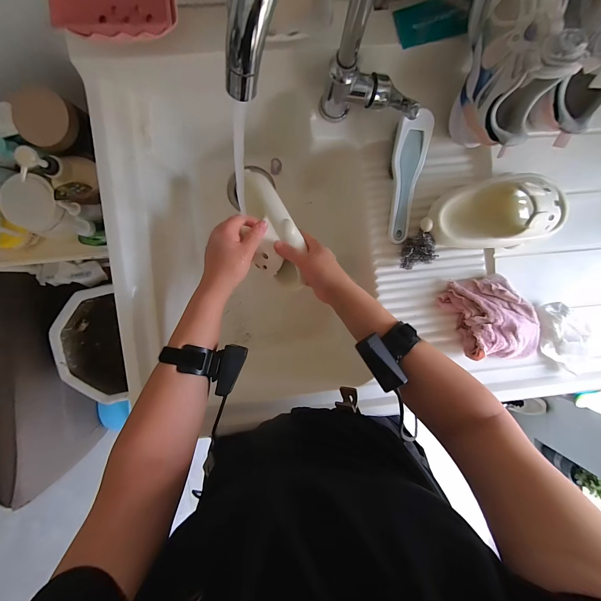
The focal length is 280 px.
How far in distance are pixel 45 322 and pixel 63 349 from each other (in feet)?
0.289

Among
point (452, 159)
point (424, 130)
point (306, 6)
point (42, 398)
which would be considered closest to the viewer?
point (306, 6)

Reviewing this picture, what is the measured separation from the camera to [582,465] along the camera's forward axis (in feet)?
3.496

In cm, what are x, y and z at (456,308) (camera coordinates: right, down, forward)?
(25.7, 1.3, 45.5)

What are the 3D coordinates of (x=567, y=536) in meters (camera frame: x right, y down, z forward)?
(0.185, 0.164, 0.192)

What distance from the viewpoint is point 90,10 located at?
329 mm

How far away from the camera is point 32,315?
0.769 meters

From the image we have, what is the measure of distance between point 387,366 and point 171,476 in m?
0.274

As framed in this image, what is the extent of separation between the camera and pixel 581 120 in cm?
38.2

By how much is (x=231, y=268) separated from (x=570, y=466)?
157.8 cm

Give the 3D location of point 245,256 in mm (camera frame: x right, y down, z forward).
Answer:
(-80, -64, 405)

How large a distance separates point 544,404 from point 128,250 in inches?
61.71

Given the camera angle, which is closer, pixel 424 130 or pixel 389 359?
pixel 389 359

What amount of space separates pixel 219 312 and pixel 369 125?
375 mm

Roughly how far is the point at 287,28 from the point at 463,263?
422mm

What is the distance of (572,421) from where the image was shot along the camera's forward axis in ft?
3.493

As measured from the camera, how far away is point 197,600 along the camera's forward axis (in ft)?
0.567

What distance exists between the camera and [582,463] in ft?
3.497

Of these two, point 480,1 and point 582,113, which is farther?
point 582,113

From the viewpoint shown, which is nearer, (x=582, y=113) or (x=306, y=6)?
(x=306, y=6)

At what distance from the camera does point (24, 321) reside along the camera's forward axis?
2.488 feet

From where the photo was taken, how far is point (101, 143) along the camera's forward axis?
0.409 m

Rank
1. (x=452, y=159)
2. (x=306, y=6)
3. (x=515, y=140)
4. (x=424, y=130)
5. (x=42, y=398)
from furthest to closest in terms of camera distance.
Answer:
1. (x=42, y=398)
2. (x=452, y=159)
3. (x=424, y=130)
4. (x=515, y=140)
5. (x=306, y=6)
